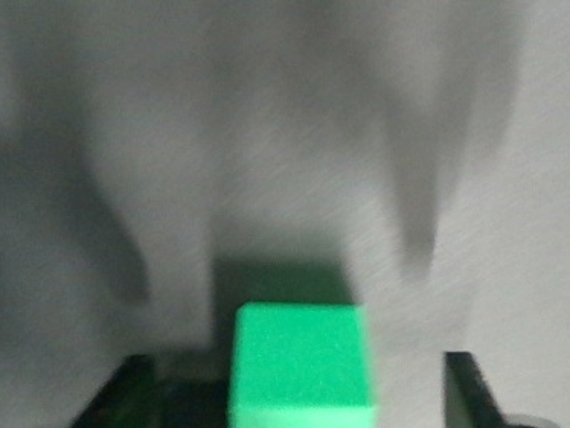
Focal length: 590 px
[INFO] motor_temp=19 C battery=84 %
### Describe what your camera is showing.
A bright green block sits near the dark tips of the gripper on a plain grey surface with soft shadows across it.

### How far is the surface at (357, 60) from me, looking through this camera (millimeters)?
That's 131 mm.

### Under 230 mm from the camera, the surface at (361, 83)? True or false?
True.

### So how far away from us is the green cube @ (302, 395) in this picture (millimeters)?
Maybe 140 mm.

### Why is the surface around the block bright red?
The surface isn't red; it's grey.

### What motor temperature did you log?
The logged motor temperature is 19 C.

